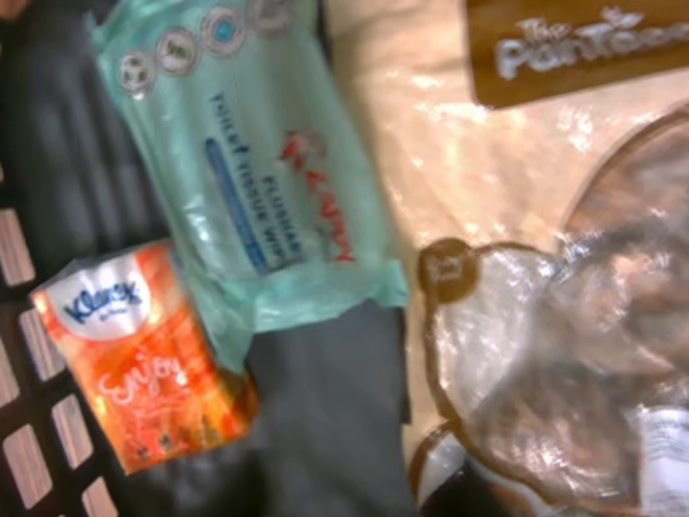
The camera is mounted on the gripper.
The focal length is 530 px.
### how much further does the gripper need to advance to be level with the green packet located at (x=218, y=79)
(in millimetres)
about 100 mm

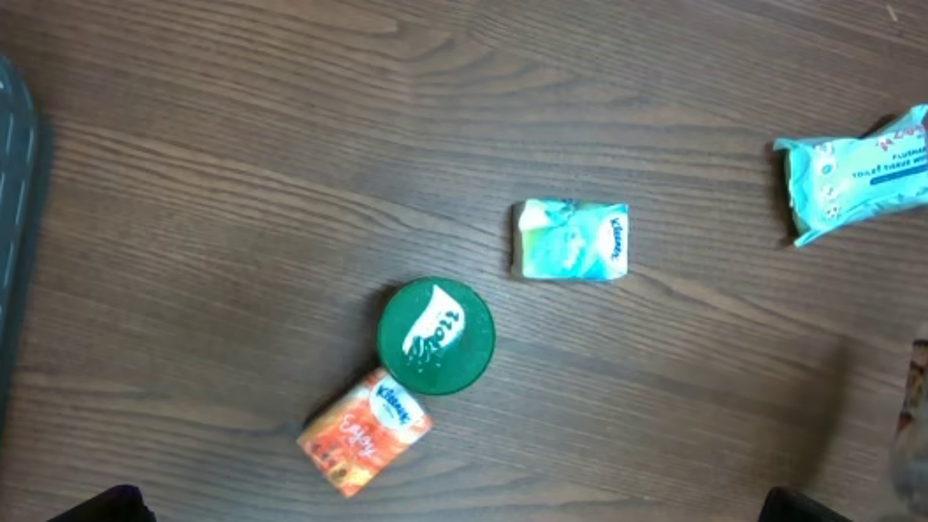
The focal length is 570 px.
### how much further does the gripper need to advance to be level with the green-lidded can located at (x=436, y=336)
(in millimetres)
about 201 mm

